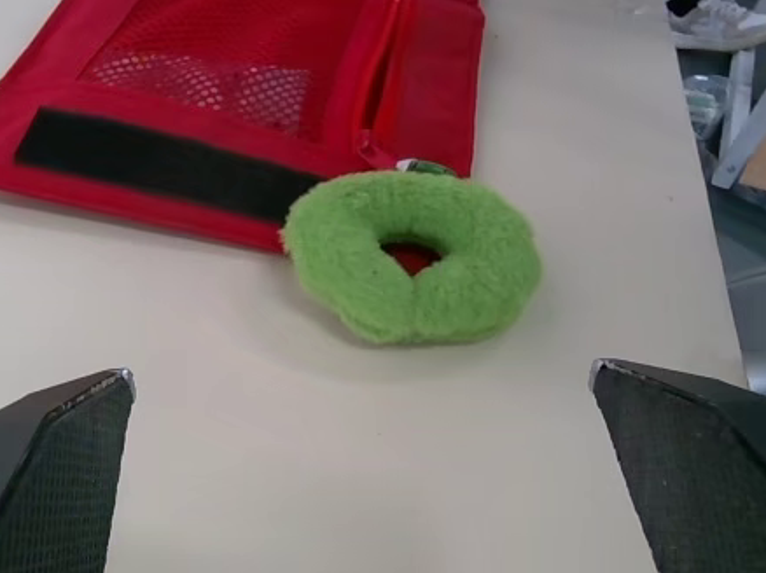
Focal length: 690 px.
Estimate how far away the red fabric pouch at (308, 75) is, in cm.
27.0
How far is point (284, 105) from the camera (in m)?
0.248
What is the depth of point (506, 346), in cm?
20.0
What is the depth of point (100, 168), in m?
0.217
